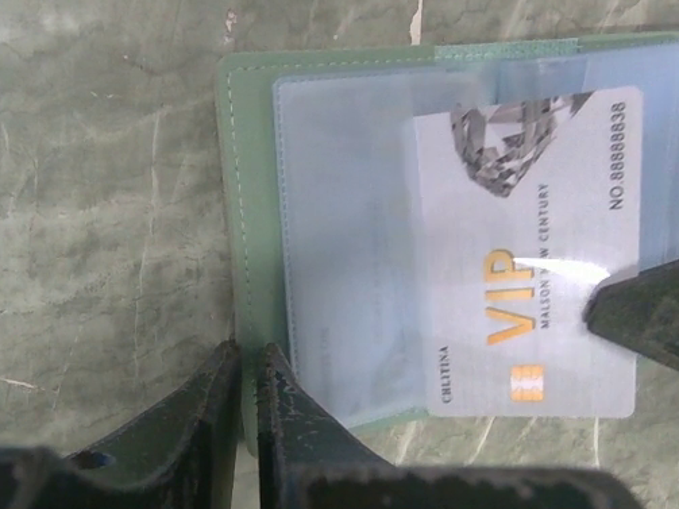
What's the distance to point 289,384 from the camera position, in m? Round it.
0.11 meters
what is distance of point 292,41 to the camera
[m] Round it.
0.14 meters
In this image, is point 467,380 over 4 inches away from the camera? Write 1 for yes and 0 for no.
1
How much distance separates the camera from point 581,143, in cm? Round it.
15 centimeters
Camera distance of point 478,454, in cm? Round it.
19 centimeters
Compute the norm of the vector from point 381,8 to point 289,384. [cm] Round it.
9 centimeters
